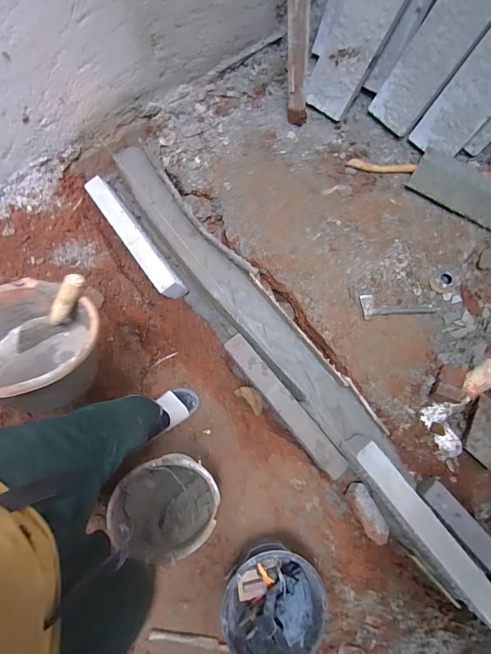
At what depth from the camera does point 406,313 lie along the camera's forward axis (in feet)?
4.125

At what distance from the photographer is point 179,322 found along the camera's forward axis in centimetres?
142.0

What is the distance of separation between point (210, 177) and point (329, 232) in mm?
550

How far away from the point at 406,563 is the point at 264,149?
64.81 inches

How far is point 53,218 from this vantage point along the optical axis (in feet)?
4.329

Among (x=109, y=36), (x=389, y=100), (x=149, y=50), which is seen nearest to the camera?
(x=109, y=36)

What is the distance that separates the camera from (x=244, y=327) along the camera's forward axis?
1.330m

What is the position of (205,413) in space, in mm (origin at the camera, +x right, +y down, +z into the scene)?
(-135, 294, 1214)

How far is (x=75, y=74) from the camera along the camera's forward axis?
1.114m

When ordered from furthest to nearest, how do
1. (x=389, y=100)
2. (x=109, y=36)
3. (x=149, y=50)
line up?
(x=389, y=100) → (x=149, y=50) → (x=109, y=36)

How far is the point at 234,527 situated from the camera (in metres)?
1.145

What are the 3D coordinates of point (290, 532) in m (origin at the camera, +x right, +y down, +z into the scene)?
(0.151, 0.665, 1.158)

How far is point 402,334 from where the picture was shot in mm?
1253

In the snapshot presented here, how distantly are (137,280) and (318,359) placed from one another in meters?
0.816

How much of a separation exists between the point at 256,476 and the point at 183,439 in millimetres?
273

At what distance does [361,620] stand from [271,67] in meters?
2.113

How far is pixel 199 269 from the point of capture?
4.380 feet

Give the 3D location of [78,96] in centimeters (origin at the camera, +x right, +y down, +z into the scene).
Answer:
(-59.3, -82.7, 117.9)

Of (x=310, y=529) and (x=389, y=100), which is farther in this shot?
(x=389, y=100)

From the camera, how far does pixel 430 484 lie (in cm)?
116.3

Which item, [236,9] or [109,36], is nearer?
[109,36]

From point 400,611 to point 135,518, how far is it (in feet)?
2.785
